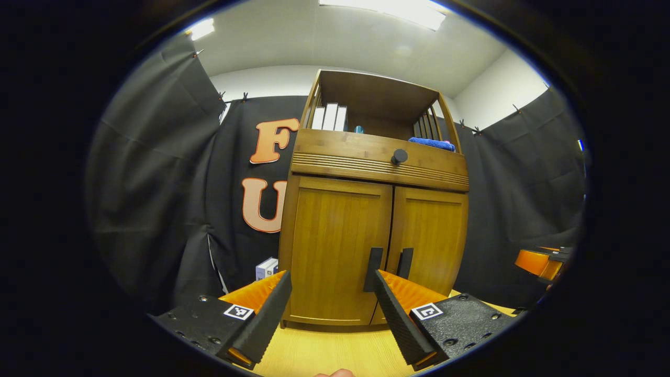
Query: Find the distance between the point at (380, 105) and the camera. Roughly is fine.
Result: ~77 centimeters
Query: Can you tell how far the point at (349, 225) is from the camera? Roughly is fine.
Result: ~40 centimeters
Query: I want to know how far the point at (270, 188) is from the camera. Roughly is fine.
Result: ~82 centimeters
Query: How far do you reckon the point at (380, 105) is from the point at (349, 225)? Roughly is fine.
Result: ~76 centimeters
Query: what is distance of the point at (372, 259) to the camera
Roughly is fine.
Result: ~37 centimeters
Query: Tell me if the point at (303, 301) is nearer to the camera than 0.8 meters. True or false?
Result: true
